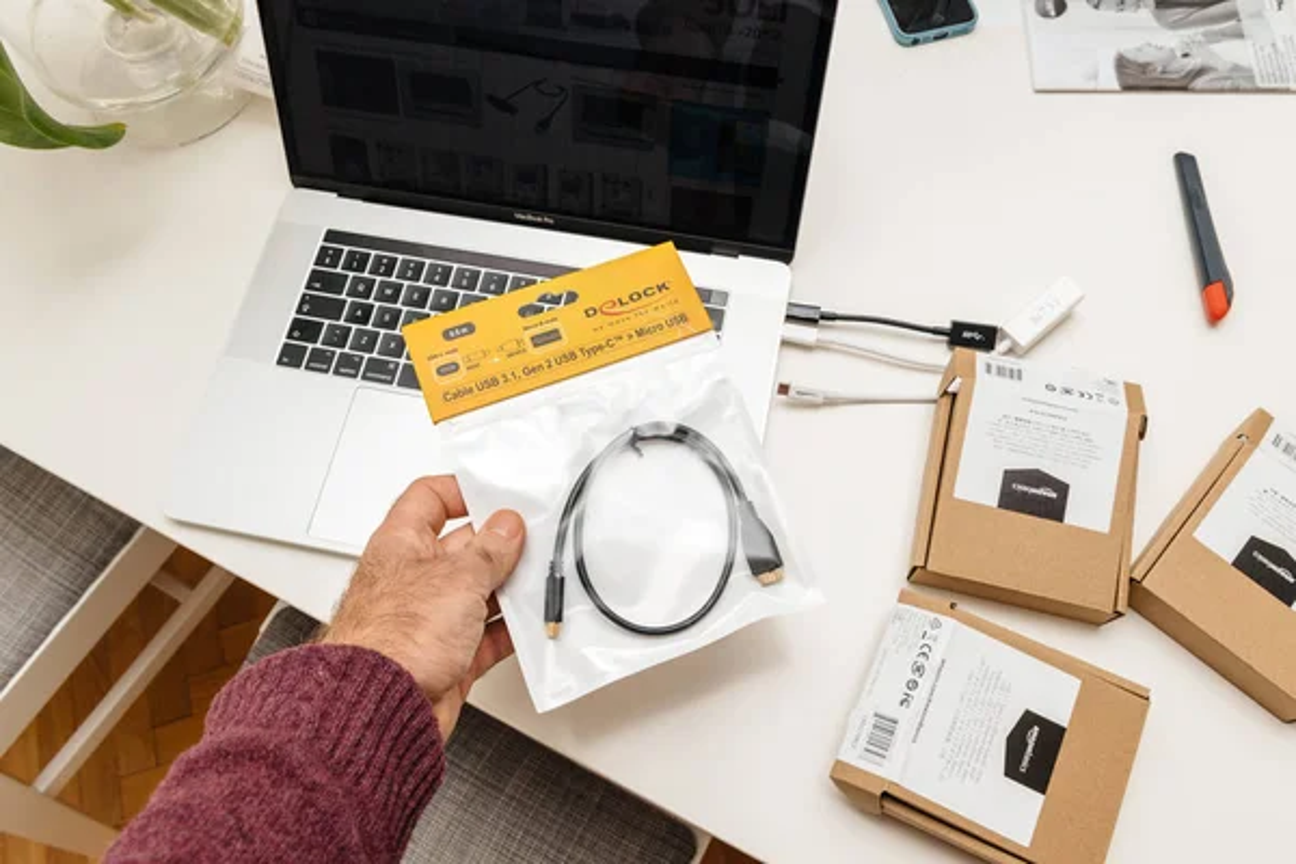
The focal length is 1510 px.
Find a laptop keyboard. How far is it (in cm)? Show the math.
Location: (402, 297)
Opposite edges: (294, 314), (726, 292)
Apparent size = sqrt((726 - 294)^2 + (314 - 292)^2) = 433 px
Physical size ≈ 25.2 cm
Distance from the camera = focal length * physical size / apparent size = 1510 * 25.2 / 433 = 87.9 cm
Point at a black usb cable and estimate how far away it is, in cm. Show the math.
Location: (737, 530)
Opposite edges: (549, 567), (752, 504)
Apparent size = sqrt((752 - 549)^2 + (567 - 504)^2) = 213 px
Physical size ≈ 11.0 cm
Distance from the camera = focal length * physical size / apparent size = 1510 * 11.0 / 213 = 78.0 cm
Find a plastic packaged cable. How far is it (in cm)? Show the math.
Location: (610, 471)
Opposite edges: (536, 290), (683, 653)
Apparent size = sqrt((683 - 536)^2 + (653 - 290)^2) = 392 px
Physical size ≈ 20.6 cm
Distance from the camera = focal length * physical size / apparent size = 1510 * 20.6 / 392 = 79.4 cm
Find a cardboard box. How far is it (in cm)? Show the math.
Location: (1031, 500)
Opposite edges: (1020, 361), (1040, 610)
Apparent size = sqrt((1040 - 1020)^2 + (610 - 361)^2) = 250 px
Physical size ≈ 13.2 cm
Distance from the camera = focal length * physical size / apparent size = 1510 * 13.2 / 250 = 79.7 cm
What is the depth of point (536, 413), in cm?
80.6
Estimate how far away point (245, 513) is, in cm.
82.5
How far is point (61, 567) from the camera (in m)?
1.008
